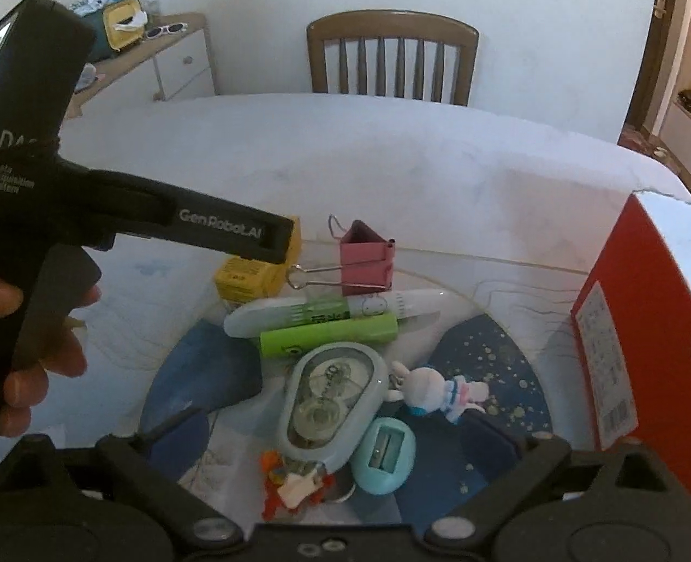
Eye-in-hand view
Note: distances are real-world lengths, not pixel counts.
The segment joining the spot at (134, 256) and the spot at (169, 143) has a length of 8.2 inches.
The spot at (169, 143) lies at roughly 17.8 inches from the camera.
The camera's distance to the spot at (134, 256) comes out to 12.4 inches.
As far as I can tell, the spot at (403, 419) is 8.5 inches from the camera.
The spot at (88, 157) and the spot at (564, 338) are 22.8 inches apart.
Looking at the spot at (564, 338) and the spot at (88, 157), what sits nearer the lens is the spot at (564, 338).
